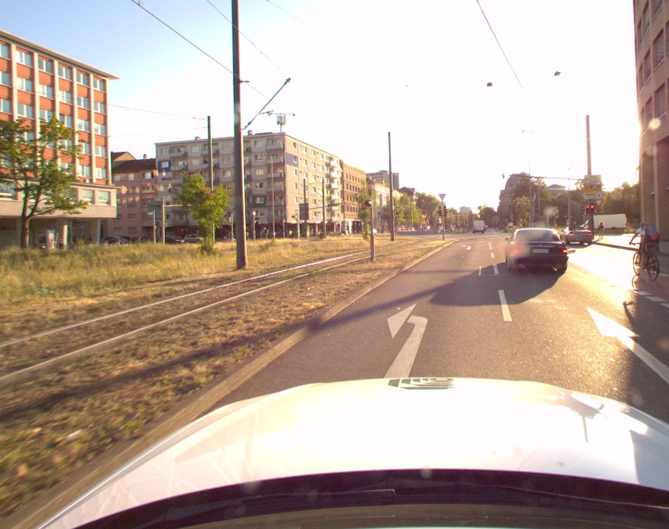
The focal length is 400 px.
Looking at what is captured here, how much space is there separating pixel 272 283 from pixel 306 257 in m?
10.1

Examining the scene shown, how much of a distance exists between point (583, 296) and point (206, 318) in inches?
286

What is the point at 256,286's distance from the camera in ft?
38.0

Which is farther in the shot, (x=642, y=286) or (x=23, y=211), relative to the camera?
(x=23, y=211)

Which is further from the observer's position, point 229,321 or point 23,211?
point 23,211

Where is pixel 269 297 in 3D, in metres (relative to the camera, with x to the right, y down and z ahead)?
(-1.23, 0.64, 9.02)

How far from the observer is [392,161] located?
132 ft

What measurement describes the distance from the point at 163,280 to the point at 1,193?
5090 cm

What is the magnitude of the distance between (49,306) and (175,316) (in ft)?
11.4

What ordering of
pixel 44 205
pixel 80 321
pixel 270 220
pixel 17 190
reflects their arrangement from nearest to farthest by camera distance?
pixel 80 321
pixel 17 190
pixel 44 205
pixel 270 220

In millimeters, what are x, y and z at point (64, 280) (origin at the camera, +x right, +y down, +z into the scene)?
(-8084, 378, 14640)

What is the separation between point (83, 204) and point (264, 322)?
4853cm

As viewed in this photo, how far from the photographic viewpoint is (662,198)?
2333cm

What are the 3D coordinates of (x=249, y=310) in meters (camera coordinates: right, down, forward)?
(-1.37, 0.77, 7.65)

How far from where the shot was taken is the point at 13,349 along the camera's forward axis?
6.46 m

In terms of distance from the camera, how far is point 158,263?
741 inches

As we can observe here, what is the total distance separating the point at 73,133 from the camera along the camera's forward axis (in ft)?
156

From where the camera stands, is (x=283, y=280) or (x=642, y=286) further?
(x=283, y=280)

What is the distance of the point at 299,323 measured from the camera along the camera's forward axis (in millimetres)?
6226

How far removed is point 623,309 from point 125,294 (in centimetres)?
1112

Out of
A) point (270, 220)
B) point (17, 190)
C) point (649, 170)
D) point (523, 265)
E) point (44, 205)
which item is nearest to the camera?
point (523, 265)

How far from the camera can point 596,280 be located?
965 cm

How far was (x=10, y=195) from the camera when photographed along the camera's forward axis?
48913 mm
